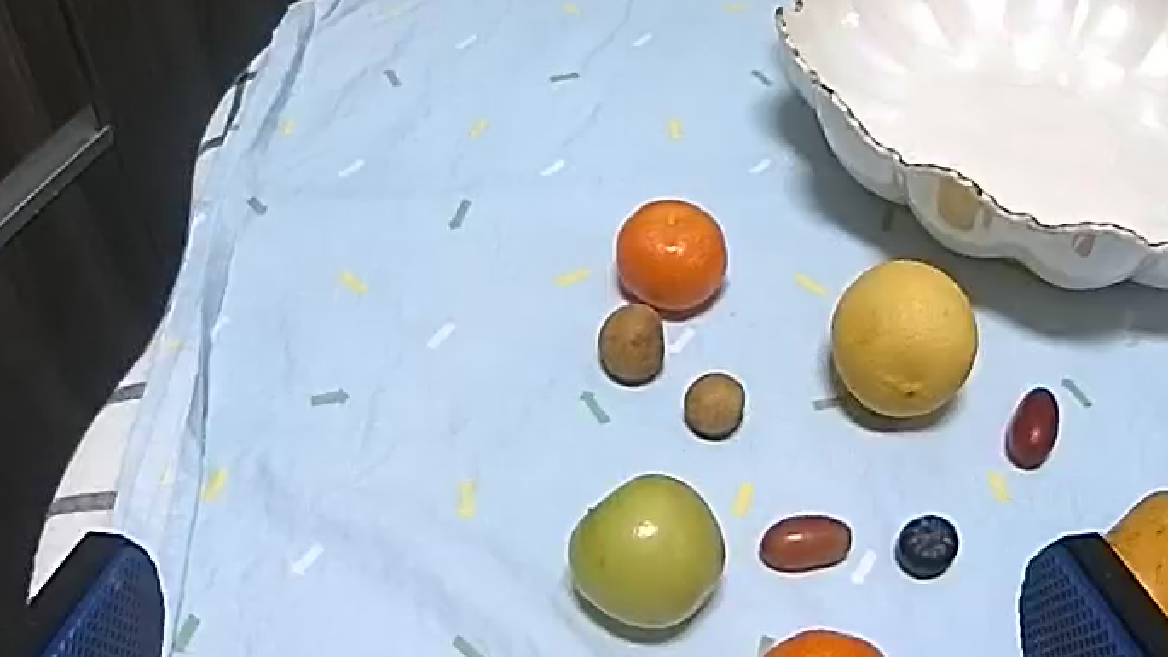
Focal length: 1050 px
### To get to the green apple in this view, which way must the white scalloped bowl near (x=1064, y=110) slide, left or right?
Left.

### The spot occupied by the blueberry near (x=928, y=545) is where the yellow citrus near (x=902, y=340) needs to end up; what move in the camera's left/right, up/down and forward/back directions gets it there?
Right: 0.4 cm, down: 6.7 cm, back: 2.5 cm.

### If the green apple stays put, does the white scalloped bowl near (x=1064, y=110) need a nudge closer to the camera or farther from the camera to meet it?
Closer.

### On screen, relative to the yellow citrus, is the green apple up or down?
Down.

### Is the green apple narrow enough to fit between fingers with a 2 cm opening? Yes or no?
No.

